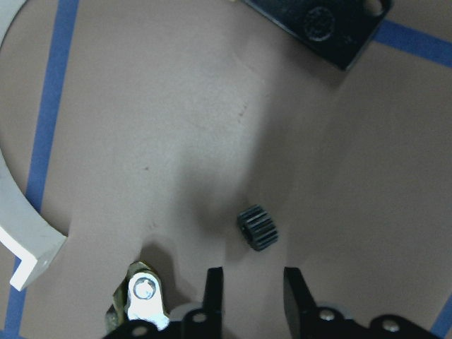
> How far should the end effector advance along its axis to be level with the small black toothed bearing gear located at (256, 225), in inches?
0.7 inches.
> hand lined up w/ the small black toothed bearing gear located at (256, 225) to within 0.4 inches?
No.
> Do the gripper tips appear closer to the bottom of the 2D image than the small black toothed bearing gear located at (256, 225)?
Yes.
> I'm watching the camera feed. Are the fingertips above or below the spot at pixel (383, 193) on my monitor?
Below.
